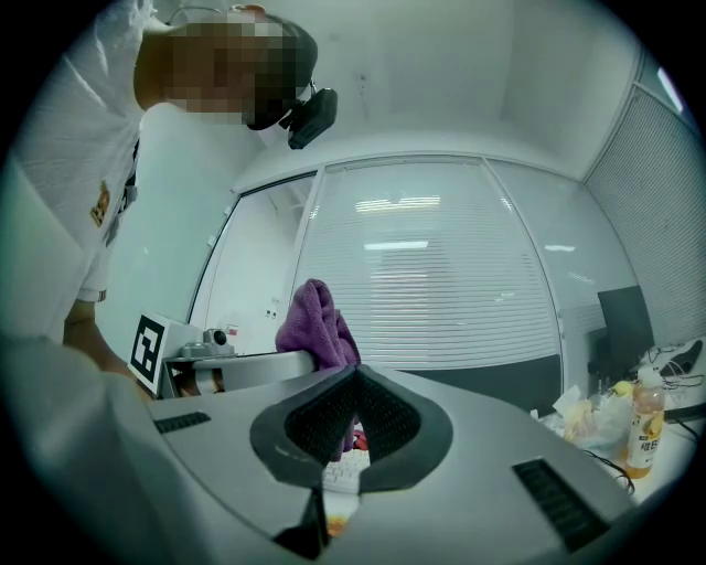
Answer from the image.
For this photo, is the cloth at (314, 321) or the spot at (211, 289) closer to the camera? The cloth at (314, 321).
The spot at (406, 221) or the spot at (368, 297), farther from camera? The spot at (406, 221).
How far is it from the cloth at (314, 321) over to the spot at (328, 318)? Approx. 1.1 cm.
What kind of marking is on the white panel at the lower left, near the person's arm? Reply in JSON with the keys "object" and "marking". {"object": "white panel", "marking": "black and white square marker pattern"}
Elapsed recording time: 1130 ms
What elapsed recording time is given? The elapsed recording time given is 1130 ms.
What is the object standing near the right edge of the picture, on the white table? A bottle of orange-coloured drink
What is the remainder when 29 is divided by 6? The remainder when 29 is divided by 6 is 5.
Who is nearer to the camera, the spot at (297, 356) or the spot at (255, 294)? The spot at (297, 356).
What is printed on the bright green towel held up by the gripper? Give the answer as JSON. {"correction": "The towel is purple, not bright green, and no print can be seen on it."}
